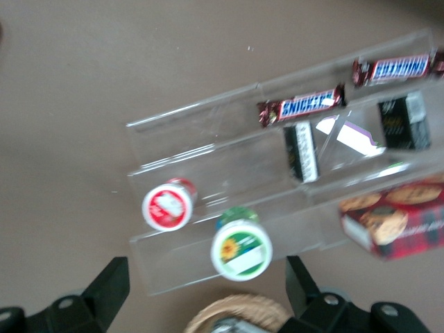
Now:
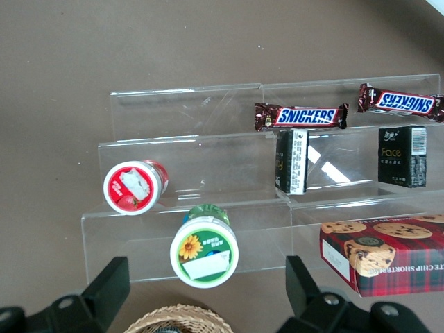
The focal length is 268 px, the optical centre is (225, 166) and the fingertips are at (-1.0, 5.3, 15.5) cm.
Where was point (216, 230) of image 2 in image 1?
[247, 230]
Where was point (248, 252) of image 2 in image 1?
[280, 239]
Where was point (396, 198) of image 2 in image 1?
[404, 165]
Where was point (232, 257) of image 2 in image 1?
[265, 250]
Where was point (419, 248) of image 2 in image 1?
[428, 209]
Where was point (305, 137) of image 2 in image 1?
[308, 128]
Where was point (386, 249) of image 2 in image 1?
[398, 216]
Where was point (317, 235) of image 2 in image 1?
[337, 214]
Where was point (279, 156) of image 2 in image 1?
[288, 150]
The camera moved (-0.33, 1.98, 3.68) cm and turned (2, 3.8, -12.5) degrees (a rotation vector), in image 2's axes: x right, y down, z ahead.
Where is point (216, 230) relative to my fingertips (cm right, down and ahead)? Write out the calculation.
Same point in image 1: (247, 230)
Lens distortion: small, but there's too little parallax to triangulate reliably
Depth by eye: about 21.2 cm
Right of the camera = (x - centre x) * depth / focal length = (216 - 225) * 21.2 / 268 = -0.7 cm
Down from the camera = (y - centre y) * depth / focal length = (230 - 166) * 21.2 / 268 = 5.1 cm
Offset = (right, down, depth) - fingertips = (-0.7, 5.1, 21.2) - (-1.0, 5.3, 15.5) = (0.3, -0.2, 5.7) cm
Between the fingers? no
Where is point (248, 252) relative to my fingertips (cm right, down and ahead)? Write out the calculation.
Same point in image 1: (280, 239)
Lens distortion: small
Without the rotation = (280, 239) rotated by (-2, -3.8, 12.5) degrees = (244, 257)
Parallax in y = 257 - 252 = 5 px, too small to triangulate
Depth by eye: about 30.4 cm
Right of the camera = (x - centre x) * depth / focal length = (248 - 225) * 30.4 / 268 = 2.6 cm
Down from the camera = (y - centre y) * depth / focal length = (252 - 166) * 30.4 / 268 = 9.8 cm
Offset = (right, down, depth) - fingertips = (2.6, 9.8, 30.4) - (-1.0, 5.3, 15.5) = (3.6, 4.5, 14.9) cm
Between the fingers? no
